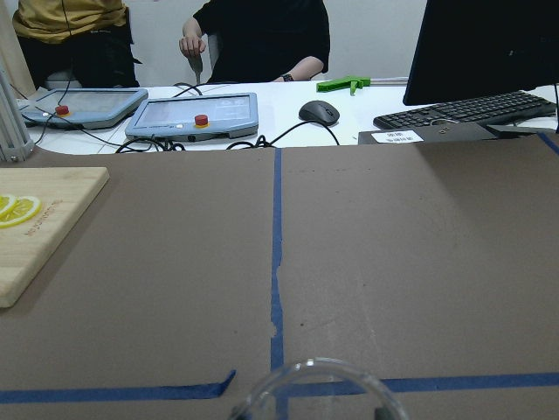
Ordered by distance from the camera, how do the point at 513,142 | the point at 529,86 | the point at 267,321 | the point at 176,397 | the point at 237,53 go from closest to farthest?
the point at 176,397, the point at 267,321, the point at 513,142, the point at 529,86, the point at 237,53

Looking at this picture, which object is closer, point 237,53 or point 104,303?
point 104,303

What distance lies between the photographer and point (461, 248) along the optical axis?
410 millimetres

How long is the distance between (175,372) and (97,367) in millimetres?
61

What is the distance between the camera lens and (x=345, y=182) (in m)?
0.526

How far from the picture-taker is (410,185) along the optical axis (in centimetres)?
51.5

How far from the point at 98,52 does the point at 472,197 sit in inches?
53.60

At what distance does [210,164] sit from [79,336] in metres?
0.308

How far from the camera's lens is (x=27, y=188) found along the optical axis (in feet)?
1.647

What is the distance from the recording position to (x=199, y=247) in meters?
0.425

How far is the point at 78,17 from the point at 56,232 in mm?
1336

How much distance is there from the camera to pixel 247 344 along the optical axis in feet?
1.054

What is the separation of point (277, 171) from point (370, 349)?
300 mm

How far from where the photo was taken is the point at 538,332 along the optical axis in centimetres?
32.2

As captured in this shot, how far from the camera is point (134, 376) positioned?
30.0 cm

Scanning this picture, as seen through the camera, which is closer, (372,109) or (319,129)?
(319,129)

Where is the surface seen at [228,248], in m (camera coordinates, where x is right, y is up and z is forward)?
(-0.054, -0.042, 0.421)

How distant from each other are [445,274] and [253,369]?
20.0cm

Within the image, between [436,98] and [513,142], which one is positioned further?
[436,98]

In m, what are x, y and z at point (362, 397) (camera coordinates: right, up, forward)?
(0.057, -0.132, 0.281)

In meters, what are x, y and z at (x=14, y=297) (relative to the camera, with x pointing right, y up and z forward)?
(-0.240, -0.080, 0.363)

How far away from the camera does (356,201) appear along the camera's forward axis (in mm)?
488

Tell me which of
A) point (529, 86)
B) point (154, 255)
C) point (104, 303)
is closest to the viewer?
point (104, 303)
